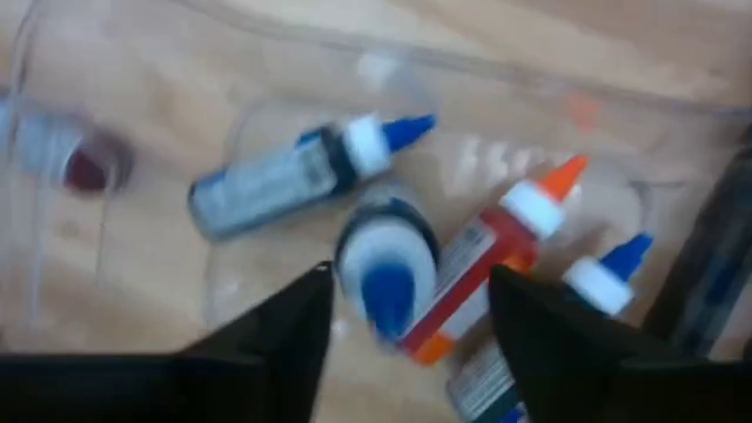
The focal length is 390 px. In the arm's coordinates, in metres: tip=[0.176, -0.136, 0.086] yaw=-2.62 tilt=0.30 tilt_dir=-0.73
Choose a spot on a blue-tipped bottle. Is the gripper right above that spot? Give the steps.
Blue-tipped bottle: at (294, 176)
Spot straight below the gripper: (413, 233)
Gap right in the picture: about -0.053 m
Gap up in the picture: about 0.030 m
Picture right, in the arm's axes = (cos(yaw), sin(yaw)) = (cos(-2.62), sin(-2.62)) = (-0.867, -0.498)
Picture up, in the arm's axes = (-sin(yaw), cos(yaw)) = (0.498, -0.867)
Move = gap right * picture right + gap up * picture up = -0.053 * (-0.867, -0.498) + 0.030 * (0.498, -0.867) = (0.061, 0.000) m
Target = tip + move = (0.176, -0.136) + (0.061, 0.000) = (0.237, -0.136) m
Distance to move = sqrt(0.061^2 + 0.000^2) = 0.061 m
Lined up (within 0.02 m)? 0.061 >= 0.02, so no
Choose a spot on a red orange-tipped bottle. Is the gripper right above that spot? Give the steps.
Red orange-tipped bottle: at (494, 254)
Spot straight below the gripper: (413, 233)
Gap right in the picture: about 0.036 m
Gap up in the picture: about -0.004 m
Picture right, in the arm's axes = (cos(yaw), sin(yaw)) = (cos(-2.62), sin(-2.62)) = (-0.867, -0.498)
Picture up, in the arm's axes = (-sin(yaw), cos(yaw)) = (0.498, -0.867)
Move = gap right * picture right + gap up * picture up = 0.036 * (-0.867, -0.498) + (-0.004) * (0.498, -0.867) = (-0.033, -0.014) m
Target = tip + move = (0.176, -0.136) + (-0.033, -0.014) = (0.143, -0.150) m
Distance to move = sqrt((-0.033)^2 + (-0.014)^2) = 0.036 m
Lined up (within 0.02 m)? 0.036 >= 0.02, so no
